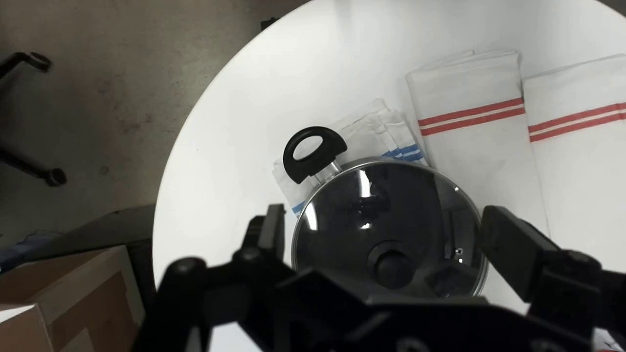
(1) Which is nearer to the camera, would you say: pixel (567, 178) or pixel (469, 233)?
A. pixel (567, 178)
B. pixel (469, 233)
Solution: B
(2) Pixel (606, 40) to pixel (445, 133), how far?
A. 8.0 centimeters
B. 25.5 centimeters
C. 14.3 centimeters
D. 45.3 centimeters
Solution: B
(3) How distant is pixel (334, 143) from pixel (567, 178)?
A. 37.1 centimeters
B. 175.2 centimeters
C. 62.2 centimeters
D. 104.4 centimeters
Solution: A
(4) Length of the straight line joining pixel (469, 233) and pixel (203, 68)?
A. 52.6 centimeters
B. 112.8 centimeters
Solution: B
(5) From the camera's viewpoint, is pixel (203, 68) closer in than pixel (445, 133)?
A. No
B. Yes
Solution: A
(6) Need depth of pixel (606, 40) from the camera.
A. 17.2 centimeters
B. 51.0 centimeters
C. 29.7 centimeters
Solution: B
